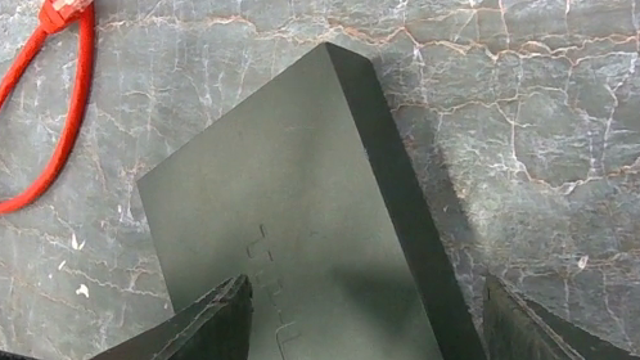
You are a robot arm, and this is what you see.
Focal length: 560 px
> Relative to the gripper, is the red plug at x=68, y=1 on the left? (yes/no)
yes
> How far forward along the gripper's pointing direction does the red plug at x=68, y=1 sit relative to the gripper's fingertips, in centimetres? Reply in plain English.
Depth-wise, along the approach, the red plug at x=68, y=1 lies in front of the fingers by 15 centimetres.
